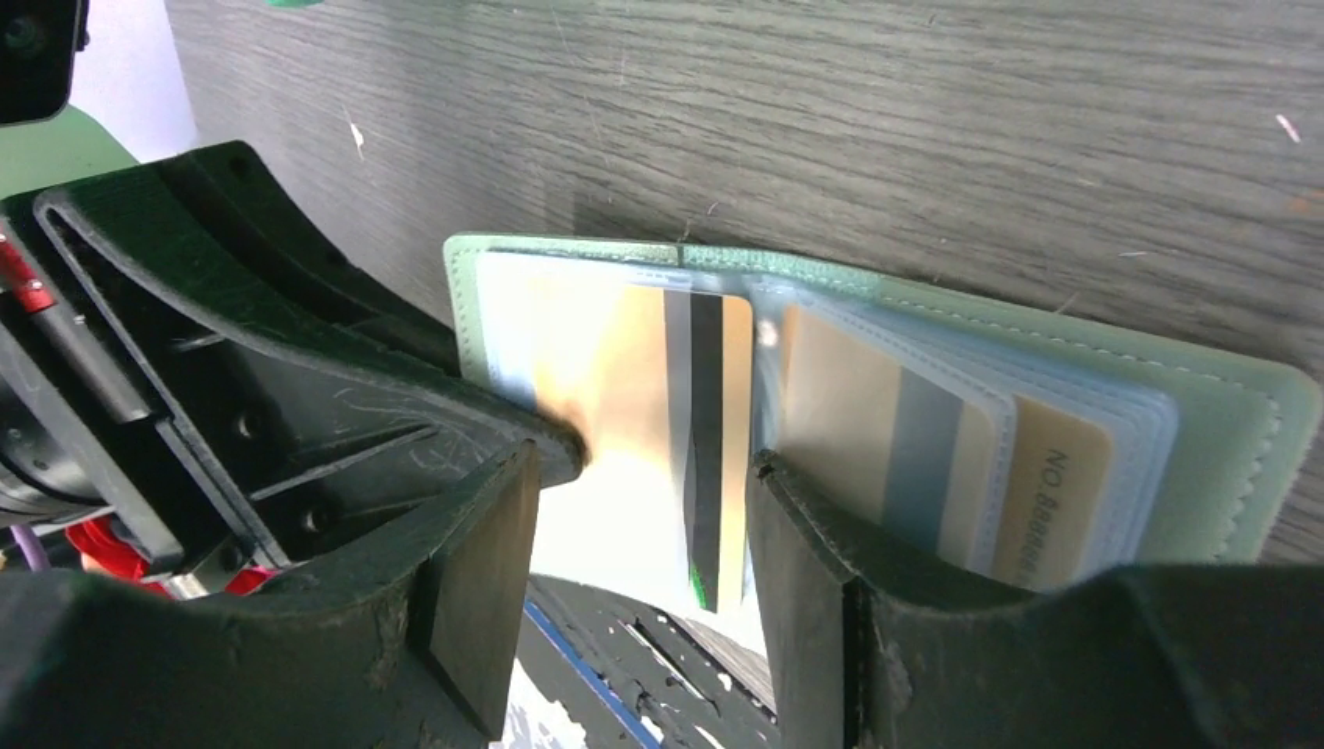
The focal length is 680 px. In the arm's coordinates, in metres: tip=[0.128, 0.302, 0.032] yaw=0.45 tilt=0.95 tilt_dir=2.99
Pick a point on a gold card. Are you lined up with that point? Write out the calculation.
Gold card: pixel (625, 375)
Where the gripper would land if lowered straight down: (683, 446)
Gap right in the image ~ -0.012 m
Gap up in the image ~ 0.016 m
Image right, in the arm's axes = (cos(yaw), sin(yaw)) = (cos(0.45), sin(0.45)) = (0.900, 0.435)
Image up, in the arm's axes = (-sin(yaw), cos(yaw)) = (-0.435, 0.900)
Move = gap right * image right + gap up * image up = -0.012 * (0.900, 0.435) + 0.016 * (-0.435, 0.900) = (-0.018, 0.009) m
Goal = tip + move = (0.128, 0.302) + (-0.018, 0.009) = (0.110, 0.311) m
Length of the move = sqrt((-0.018)**2 + 0.009**2) = 0.02012 m
Lined up (within 0.02 m)? 0.02012 >= 0.02, so no
